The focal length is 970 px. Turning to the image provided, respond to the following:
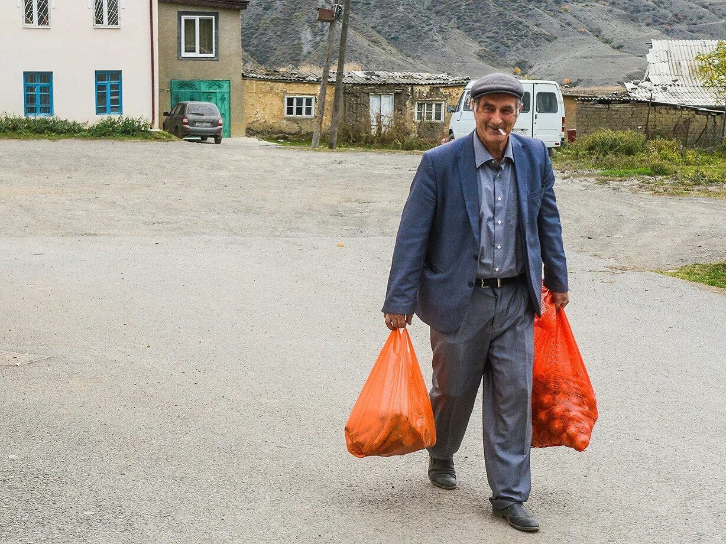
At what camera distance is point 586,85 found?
221ft

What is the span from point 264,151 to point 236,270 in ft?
59.9

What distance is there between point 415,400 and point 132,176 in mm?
16092

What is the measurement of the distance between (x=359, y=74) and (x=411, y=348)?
148 feet

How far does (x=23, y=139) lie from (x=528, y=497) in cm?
2795

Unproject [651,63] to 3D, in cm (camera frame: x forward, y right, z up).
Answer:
(4528, 1352, 977)

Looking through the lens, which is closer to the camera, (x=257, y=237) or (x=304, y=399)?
(x=304, y=399)

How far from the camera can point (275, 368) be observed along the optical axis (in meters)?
6.52

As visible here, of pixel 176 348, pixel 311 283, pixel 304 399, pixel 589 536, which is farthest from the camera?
pixel 311 283

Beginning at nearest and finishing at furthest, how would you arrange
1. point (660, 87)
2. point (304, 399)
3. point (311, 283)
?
1. point (304, 399)
2. point (311, 283)
3. point (660, 87)

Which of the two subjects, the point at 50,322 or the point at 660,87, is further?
the point at 660,87

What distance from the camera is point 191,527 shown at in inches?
155

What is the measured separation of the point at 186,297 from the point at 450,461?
4.76 meters

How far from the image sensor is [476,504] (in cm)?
428

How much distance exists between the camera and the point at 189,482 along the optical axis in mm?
4443

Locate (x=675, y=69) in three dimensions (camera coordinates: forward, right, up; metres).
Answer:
(45.19, 14.60, 9.48)

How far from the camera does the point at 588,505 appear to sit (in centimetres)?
430

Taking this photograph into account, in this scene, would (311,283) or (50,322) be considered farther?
(311,283)

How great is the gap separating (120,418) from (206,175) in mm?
14952

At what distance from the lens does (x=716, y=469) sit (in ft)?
15.5

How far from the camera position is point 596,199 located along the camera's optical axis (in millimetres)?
17292

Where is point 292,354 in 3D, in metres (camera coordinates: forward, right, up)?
(6.90, -0.50, -0.59)

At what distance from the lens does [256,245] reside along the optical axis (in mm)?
11864
